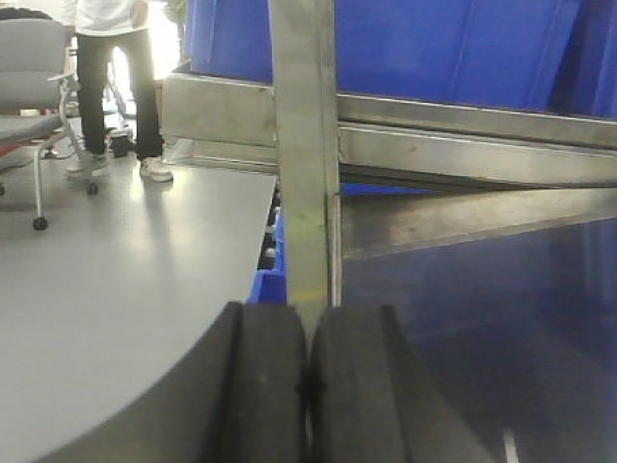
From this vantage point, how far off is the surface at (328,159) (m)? approx. 0.685m
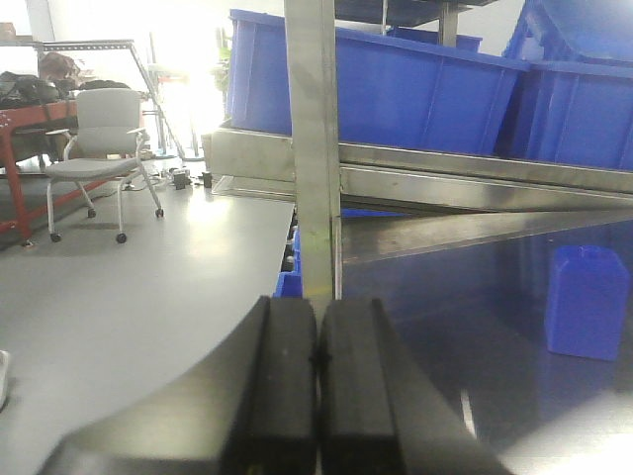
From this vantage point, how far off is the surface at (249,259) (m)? approx. 2.356m
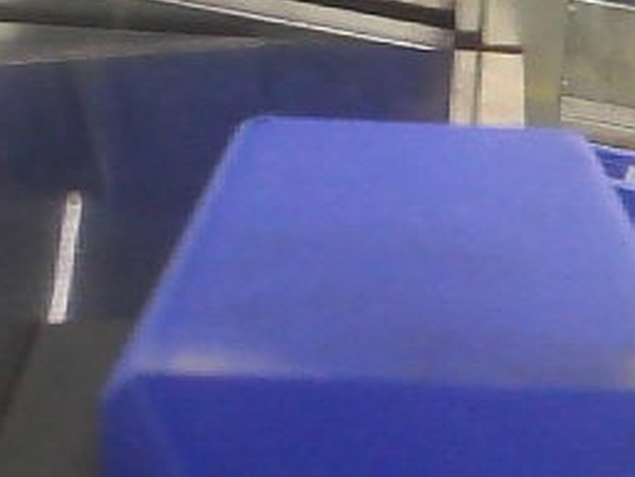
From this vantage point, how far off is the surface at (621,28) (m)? approx. 0.701m
